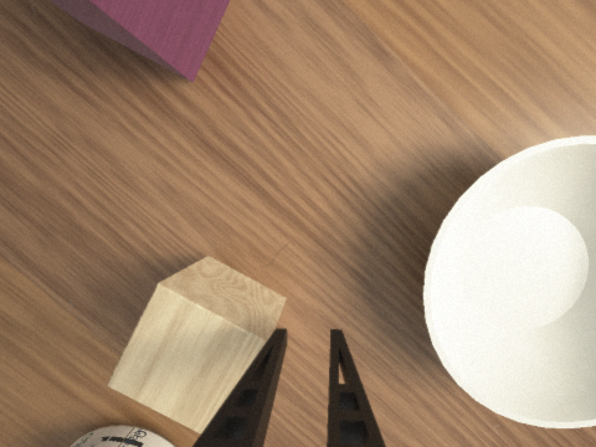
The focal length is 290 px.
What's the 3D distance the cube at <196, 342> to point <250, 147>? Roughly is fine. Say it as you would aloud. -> ten centimetres
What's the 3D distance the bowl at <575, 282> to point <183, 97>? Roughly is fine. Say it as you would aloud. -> twenty-three centimetres
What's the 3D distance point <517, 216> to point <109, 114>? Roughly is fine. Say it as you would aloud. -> twenty-two centimetres
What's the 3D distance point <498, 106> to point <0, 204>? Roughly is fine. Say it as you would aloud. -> twenty-seven centimetres
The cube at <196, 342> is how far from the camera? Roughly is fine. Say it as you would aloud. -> twelve centimetres
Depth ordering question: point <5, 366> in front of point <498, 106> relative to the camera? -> no
